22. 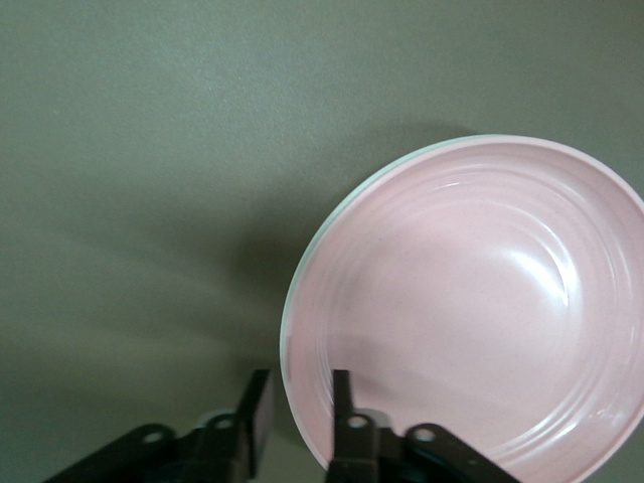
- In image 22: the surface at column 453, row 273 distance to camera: 0.201 m.
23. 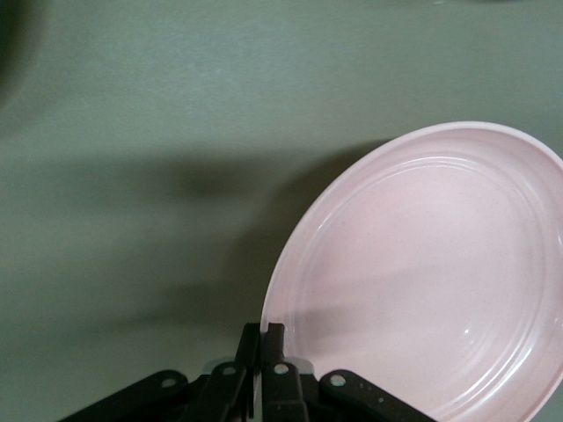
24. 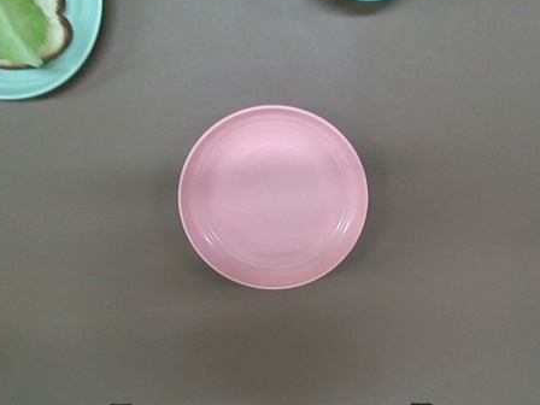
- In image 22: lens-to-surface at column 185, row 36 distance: 0.169 m.
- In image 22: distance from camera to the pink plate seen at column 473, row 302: 0.207 m.
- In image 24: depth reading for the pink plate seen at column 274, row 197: 0.512 m.
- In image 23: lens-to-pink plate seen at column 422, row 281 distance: 0.177 m.
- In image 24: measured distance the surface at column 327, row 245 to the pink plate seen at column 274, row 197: 0.079 m.
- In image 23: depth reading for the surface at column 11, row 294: 0.186 m.
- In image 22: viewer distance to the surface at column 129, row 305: 0.190 m.
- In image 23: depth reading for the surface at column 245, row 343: 0.140 m.
